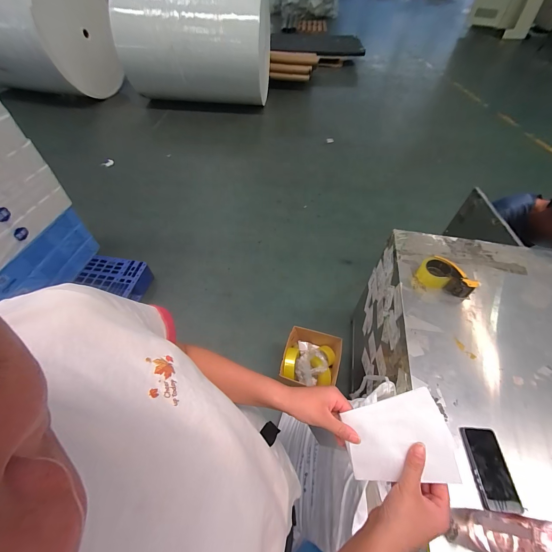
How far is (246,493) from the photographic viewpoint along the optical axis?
0.259m

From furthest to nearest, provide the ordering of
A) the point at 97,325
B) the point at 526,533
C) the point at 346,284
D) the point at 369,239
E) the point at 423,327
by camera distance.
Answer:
1. the point at 369,239
2. the point at 346,284
3. the point at 423,327
4. the point at 526,533
5. the point at 97,325

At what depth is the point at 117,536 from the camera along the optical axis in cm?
16.8

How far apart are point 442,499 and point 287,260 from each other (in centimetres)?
201.6

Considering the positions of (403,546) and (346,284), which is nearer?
(403,546)

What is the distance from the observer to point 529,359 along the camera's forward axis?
0.806 meters

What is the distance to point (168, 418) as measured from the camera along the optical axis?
244mm

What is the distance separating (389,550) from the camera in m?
0.292

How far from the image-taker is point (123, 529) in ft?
0.566

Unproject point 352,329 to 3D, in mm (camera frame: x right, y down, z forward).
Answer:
(503, 348, 1724)

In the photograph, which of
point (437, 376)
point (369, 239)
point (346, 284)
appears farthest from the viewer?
point (369, 239)

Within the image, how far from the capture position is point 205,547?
0.683 feet

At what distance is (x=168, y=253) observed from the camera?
7.360 feet

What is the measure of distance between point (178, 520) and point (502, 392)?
907 millimetres

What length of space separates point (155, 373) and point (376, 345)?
1.060m

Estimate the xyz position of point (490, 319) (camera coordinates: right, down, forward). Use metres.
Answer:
(0.725, 0.149, 0.892)

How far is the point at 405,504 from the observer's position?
31.4cm

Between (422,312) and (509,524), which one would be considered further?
(422,312)

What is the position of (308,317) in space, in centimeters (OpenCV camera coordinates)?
(22.6, 28.6, 183.4)

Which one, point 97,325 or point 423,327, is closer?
point 97,325

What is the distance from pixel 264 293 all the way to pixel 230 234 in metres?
0.773

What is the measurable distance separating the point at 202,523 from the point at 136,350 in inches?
6.20

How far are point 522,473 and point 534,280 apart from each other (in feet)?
2.367
